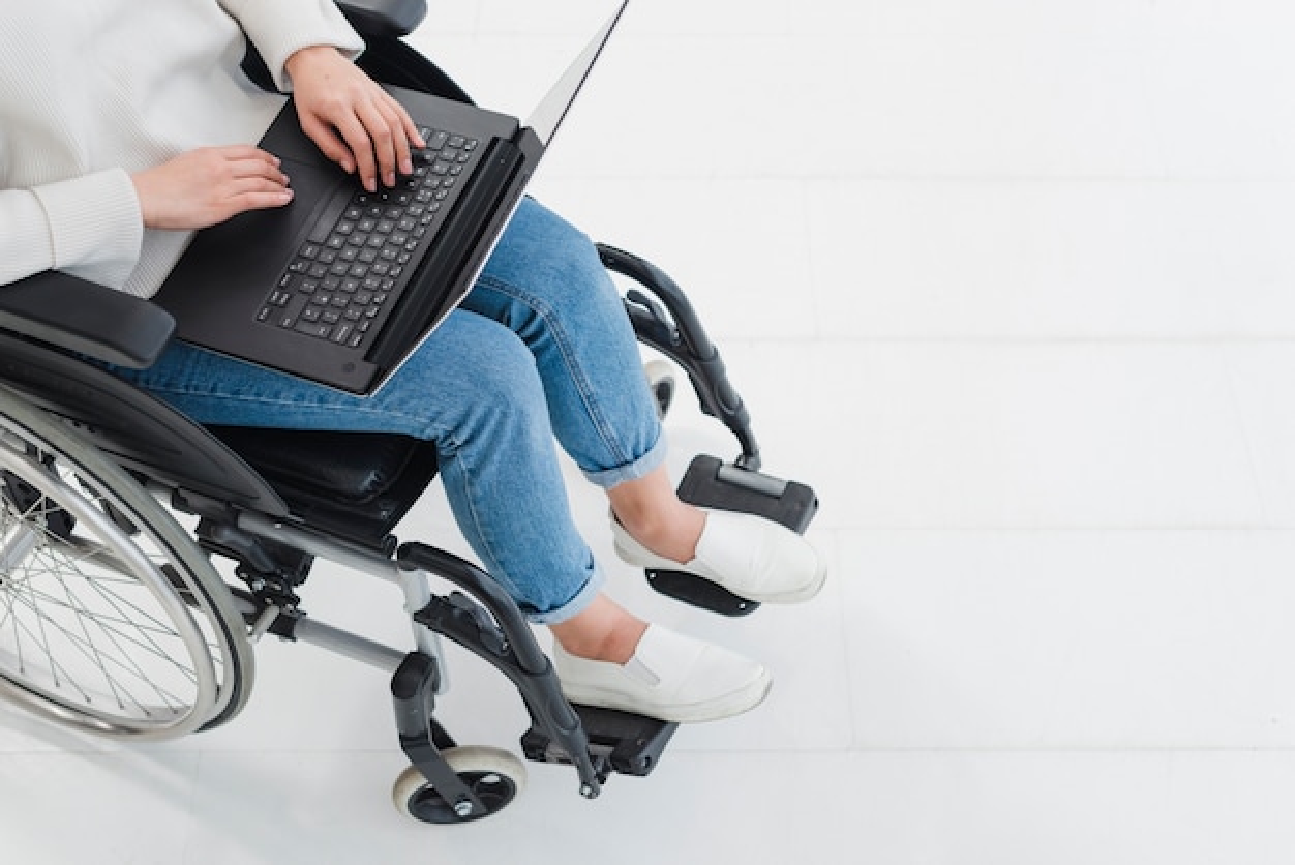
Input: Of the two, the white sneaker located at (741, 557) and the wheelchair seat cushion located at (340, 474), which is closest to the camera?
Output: Closer: the wheelchair seat cushion
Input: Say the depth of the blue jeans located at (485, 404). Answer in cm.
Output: That's 232.2 centimeters.
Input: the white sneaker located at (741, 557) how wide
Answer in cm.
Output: Just about 10.1 centimeters.
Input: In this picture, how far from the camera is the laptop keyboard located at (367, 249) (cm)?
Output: I'd estimate 232.9 centimeters.
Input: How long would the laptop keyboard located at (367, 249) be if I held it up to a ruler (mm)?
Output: It's about 269 millimeters long.
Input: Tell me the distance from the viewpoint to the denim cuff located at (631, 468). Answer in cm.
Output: I'd say 259.5 centimeters.
